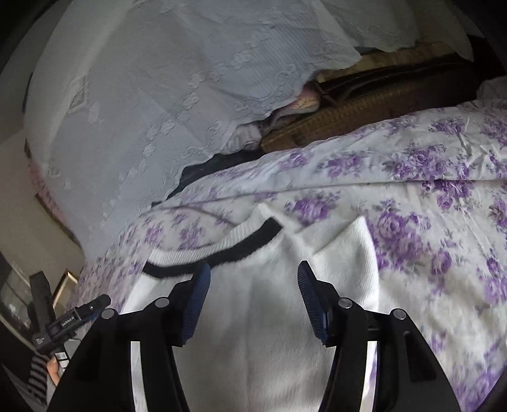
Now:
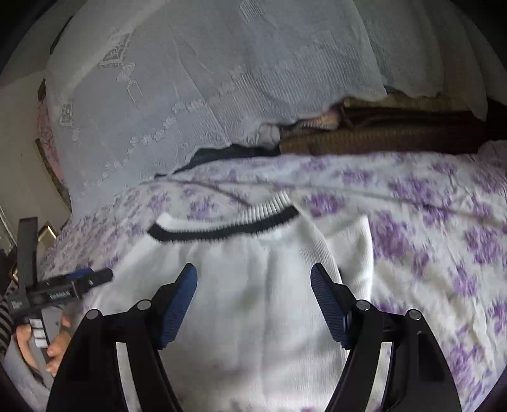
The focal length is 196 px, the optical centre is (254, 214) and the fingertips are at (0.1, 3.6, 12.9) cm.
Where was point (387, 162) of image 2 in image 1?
[379, 135]
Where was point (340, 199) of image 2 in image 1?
[329, 199]
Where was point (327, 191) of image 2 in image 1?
[312, 191]
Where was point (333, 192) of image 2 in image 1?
[320, 190]
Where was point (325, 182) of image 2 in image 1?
[307, 181]
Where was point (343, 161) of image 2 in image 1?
[328, 147]
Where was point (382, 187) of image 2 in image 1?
[378, 169]
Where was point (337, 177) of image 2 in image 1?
[321, 170]
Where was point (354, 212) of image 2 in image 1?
[348, 212]
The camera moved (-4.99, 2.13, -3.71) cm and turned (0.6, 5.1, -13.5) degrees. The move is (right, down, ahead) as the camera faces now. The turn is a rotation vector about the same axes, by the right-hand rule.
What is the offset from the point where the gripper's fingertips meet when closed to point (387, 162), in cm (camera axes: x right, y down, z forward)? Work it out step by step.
Match in image 1: (379, 135)
Lens distortion: too large to triangulate
Depth by eye ≈ 24.6 cm
Right of the camera ≈ 20.7 cm
Down from the camera ≈ -8.1 cm
Offset = (right, down, depth) - fingertips = (20.7, -8.1, 24.6) - (0.1, 3.6, 12.9) = (20.6, -11.7, 11.7) cm
Between the fingers? no
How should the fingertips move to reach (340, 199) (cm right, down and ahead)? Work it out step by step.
Match in image 1: (329, 199)
Lens distortion: too large to triangulate
Depth by eye ≈ 23.7 cm
Right of the camera ≈ 11.2 cm
Down from the camera ≈ -1.9 cm
Offset = (right, down, depth) - fingertips = (11.2, -1.9, 23.7) - (0.1, 3.6, 12.9) = (11.1, -5.5, 10.8) cm
Between the fingers? no
